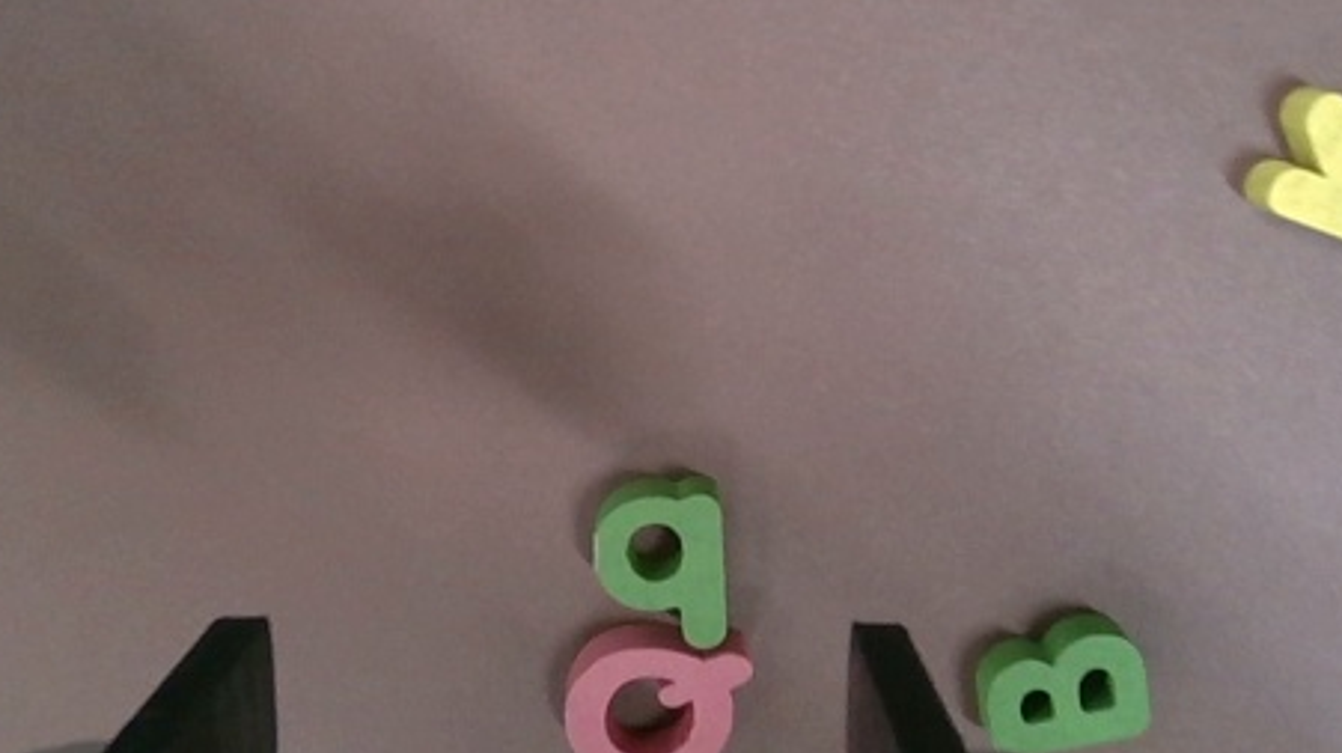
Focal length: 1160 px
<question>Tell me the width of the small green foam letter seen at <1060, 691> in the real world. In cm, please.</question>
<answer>3.2 cm</answer>
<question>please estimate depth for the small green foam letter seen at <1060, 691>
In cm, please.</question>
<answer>22.0 cm</answer>
